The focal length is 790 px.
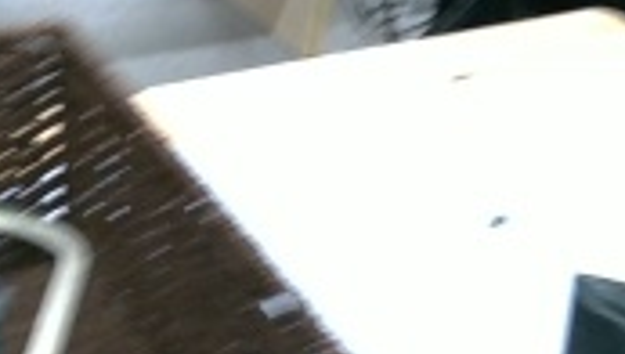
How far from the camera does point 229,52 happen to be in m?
1.91

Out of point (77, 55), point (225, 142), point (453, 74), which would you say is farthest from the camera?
point (453, 74)

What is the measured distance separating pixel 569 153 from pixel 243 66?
4.503 feet

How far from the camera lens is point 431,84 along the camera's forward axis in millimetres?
650

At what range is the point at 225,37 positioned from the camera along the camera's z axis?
6.448ft

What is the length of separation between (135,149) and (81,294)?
0.329 ft

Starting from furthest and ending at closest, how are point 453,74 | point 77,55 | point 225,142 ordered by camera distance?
point 453,74 > point 225,142 > point 77,55

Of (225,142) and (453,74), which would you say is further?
(453,74)

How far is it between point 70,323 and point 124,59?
1.53 meters

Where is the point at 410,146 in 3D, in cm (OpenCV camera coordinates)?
(6.1, -1.8, 53.4)

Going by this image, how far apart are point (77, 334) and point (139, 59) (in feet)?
5.07

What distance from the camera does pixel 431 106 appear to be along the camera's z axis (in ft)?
1.91

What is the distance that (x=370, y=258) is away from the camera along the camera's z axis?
1.418ft

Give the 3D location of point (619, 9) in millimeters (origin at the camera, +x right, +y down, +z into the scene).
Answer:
(509, -276, 1456)

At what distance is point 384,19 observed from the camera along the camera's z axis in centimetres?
211.1

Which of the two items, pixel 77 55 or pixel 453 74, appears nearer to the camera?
pixel 77 55

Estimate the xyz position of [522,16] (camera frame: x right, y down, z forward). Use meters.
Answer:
(0.410, -0.315, 1.700)

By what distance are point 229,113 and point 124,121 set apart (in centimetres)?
27.3

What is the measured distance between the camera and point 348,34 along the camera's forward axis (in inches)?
80.14

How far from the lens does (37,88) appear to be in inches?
13.37

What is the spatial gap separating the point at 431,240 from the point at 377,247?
1.36 inches

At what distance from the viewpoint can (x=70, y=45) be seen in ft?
1.06
